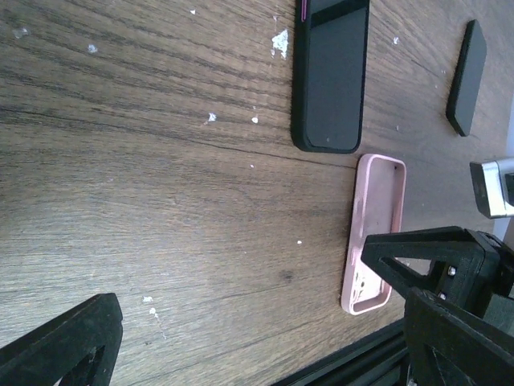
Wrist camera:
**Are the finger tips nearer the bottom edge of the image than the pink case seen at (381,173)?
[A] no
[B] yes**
B

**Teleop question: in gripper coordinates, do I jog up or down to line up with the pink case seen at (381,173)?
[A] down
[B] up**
A

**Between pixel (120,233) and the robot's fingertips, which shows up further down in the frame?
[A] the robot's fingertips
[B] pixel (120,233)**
A

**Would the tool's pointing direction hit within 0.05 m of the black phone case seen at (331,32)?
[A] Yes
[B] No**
B

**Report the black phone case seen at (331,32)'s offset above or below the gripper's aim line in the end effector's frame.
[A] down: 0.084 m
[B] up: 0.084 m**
B

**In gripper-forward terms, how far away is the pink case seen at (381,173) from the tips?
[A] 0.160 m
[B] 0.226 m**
B

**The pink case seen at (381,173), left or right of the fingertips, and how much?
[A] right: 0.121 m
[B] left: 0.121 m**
A

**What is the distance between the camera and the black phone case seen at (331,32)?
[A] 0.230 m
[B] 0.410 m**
A

